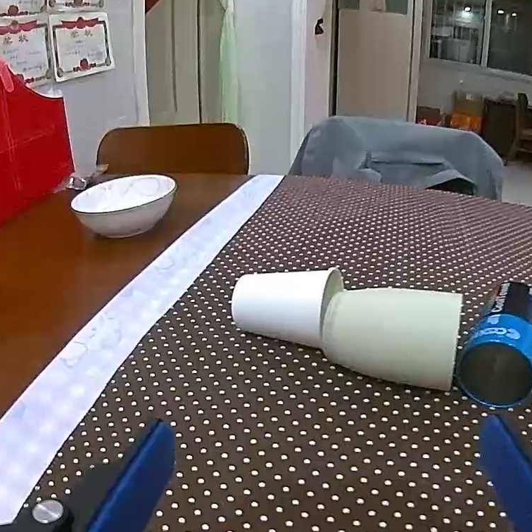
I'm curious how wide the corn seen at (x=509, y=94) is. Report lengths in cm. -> corn not visible
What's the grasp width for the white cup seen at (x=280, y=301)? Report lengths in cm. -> about 5.9cm
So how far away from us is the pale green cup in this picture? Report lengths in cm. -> about 31.4cm
